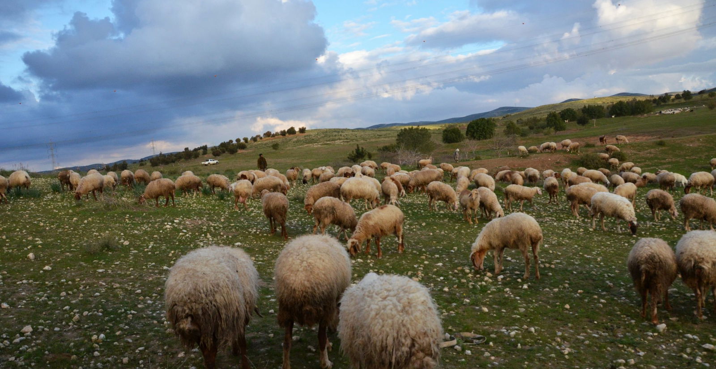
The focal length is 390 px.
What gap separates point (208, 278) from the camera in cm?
618

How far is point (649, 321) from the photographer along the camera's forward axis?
870 cm

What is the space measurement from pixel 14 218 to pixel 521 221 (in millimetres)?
20986

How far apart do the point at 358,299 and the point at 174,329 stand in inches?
112

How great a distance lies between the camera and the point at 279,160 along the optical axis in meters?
73.4

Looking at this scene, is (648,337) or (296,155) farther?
(296,155)

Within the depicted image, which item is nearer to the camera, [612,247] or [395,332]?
[395,332]

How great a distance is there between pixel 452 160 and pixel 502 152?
8.06 m

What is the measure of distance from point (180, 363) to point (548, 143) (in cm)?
5977

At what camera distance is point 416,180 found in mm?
30484

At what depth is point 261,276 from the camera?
1129 cm

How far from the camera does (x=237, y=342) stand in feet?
21.7

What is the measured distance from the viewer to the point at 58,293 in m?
9.49

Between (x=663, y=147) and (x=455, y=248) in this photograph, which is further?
(x=663, y=147)

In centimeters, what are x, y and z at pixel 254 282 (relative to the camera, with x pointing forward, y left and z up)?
(747, 198, -187)

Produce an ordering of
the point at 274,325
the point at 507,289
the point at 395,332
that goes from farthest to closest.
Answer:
the point at 507,289, the point at 274,325, the point at 395,332

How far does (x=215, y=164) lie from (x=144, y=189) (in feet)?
154

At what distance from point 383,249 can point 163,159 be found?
7686 cm

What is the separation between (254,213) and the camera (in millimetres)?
21203

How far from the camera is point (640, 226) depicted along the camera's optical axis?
19156 mm

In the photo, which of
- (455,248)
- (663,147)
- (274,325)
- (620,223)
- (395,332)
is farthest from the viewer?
(663,147)

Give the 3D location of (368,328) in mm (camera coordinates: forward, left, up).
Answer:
(5320, -150, -1958)

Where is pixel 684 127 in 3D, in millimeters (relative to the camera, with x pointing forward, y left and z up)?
(56219, -47163, 8167)
